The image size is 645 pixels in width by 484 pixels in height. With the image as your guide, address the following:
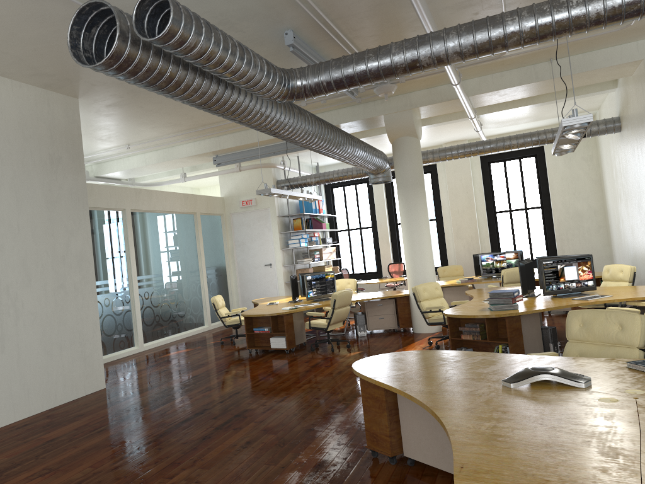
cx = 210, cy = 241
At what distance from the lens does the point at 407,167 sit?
10536 mm

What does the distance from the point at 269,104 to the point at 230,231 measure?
9152 mm

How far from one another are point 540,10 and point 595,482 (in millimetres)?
4194

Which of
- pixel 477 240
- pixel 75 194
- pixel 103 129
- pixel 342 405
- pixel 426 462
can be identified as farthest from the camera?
pixel 477 240

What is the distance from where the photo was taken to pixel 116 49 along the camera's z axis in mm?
4249

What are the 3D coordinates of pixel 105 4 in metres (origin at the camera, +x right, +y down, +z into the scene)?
(-0.80, -1.81, 4.24)

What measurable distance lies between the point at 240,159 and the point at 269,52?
5080 millimetres

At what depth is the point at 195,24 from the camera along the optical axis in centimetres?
424

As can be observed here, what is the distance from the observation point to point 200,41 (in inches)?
171

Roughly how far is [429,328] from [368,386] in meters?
6.52

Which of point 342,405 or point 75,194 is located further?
point 75,194

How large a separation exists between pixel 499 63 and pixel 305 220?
24.1ft

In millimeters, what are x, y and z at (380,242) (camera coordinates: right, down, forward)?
(5246, 10, 17317)

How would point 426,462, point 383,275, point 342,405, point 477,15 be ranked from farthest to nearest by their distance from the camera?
point 383,275, point 477,15, point 342,405, point 426,462

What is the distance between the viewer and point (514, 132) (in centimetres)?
1546

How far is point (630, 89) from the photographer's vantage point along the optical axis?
382 inches

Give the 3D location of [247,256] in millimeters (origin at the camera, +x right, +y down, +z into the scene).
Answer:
(1008, 393, 15509)

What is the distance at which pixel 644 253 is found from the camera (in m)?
10.3

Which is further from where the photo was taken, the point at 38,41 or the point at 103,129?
the point at 103,129

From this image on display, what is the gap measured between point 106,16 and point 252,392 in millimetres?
4821

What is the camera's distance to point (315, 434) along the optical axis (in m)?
5.32

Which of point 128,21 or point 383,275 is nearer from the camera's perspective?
point 128,21

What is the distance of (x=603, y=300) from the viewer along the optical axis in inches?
280
